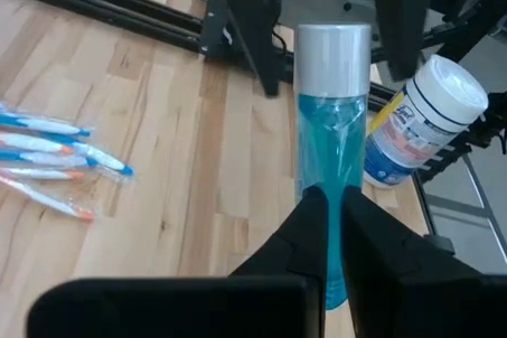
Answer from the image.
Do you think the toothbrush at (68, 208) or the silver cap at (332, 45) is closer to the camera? the silver cap
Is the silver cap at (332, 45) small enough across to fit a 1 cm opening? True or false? false
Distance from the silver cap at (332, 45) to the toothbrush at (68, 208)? ~38.6 cm
